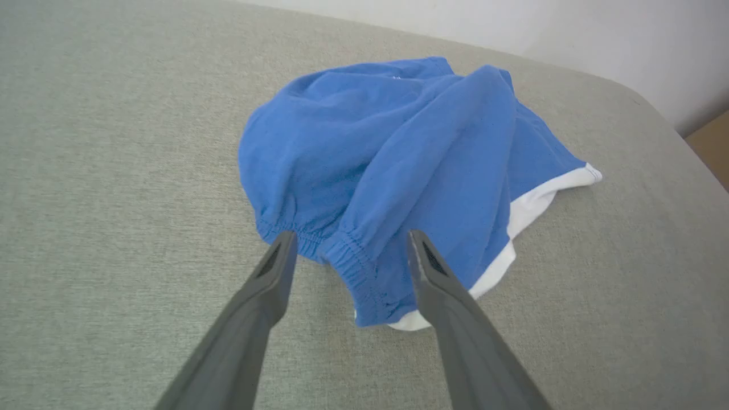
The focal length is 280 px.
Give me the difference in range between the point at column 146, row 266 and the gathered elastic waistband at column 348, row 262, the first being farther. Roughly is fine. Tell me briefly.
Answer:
1 inch more distance.
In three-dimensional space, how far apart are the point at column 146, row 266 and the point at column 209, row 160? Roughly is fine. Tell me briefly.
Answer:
Straight line: 3 inches.
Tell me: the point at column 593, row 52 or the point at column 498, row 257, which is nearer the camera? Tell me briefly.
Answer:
The point at column 498, row 257 is closest.
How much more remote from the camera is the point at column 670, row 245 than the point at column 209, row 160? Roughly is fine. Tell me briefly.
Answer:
About 3 inches further away.
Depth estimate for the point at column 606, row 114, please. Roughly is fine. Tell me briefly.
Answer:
The depth is 15 inches.
